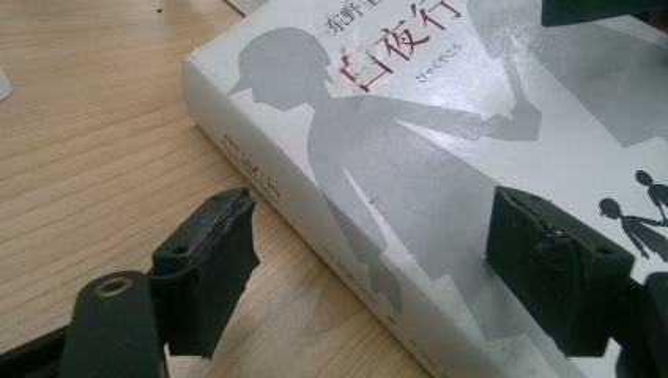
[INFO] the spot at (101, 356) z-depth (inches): 1.9
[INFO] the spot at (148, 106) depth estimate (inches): 6.8
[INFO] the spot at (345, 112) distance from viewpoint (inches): 5.3
